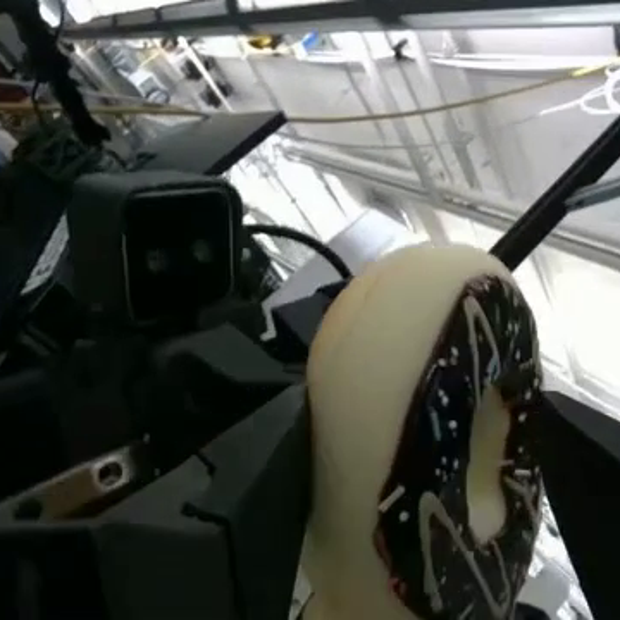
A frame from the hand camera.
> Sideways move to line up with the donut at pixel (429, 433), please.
Roughly 2 millimeters left for the donut at pixel (429, 433).
